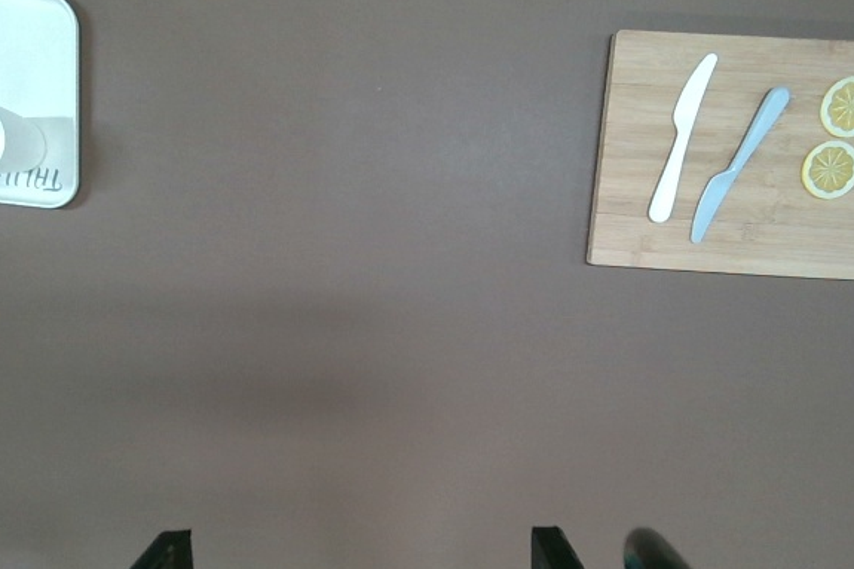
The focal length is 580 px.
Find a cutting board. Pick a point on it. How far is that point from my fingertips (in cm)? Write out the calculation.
Where the fingertips would meet: at (362, 537), depth ≈ 16.4 cm
Cutting board: at (634, 147), depth ≈ 59.9 cm
Forward = object depth − fingertip depth = 59.9 − 16.4 = 43.5 cm
Right of the fingertips ≈ 25.7 cm
Down from the fingertips ≈ -24.8 cm
Total distance = √(forward² + right² + down²) = √(43.5² + 25.7² + (-24.8)²) = 56.3 cm
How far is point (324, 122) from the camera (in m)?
0.614
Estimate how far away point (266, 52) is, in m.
0.602
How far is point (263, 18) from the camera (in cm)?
59.6
